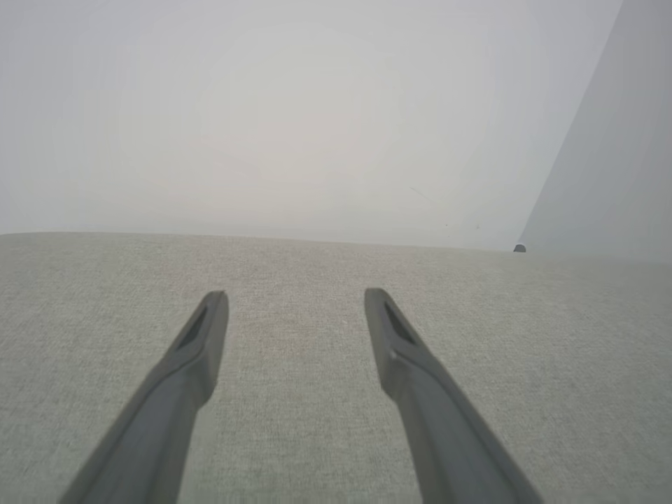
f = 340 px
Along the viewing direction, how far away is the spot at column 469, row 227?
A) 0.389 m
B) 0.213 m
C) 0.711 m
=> C) 0.711 m
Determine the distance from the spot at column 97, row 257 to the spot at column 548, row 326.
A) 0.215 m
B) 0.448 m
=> B) 0.448 m
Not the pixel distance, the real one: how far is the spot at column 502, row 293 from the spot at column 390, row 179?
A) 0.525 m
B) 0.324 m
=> B) 0.324 m
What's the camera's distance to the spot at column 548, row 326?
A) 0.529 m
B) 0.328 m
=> B) 0.328 m
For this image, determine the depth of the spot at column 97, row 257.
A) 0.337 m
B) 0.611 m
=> A) 0.337 m
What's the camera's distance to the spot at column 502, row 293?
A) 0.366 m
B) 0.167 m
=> A) 0.366 m
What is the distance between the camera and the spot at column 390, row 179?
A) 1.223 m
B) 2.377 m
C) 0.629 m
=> C) 0.629 m
